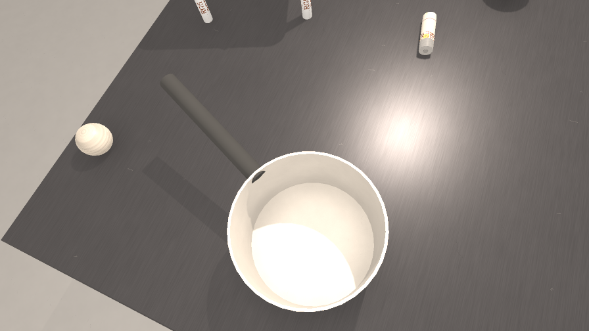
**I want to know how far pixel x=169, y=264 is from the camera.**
roughly 18 in

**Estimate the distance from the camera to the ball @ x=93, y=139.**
roughly 19 in

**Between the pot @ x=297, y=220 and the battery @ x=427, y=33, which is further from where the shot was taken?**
the battery

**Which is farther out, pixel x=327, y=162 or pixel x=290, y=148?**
pixel x=290, y=148

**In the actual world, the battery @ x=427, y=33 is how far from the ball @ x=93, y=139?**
roughly 21 in

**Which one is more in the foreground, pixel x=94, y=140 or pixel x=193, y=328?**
pixel x=193, y=328

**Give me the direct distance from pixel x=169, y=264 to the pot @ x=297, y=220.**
roughly 7 in

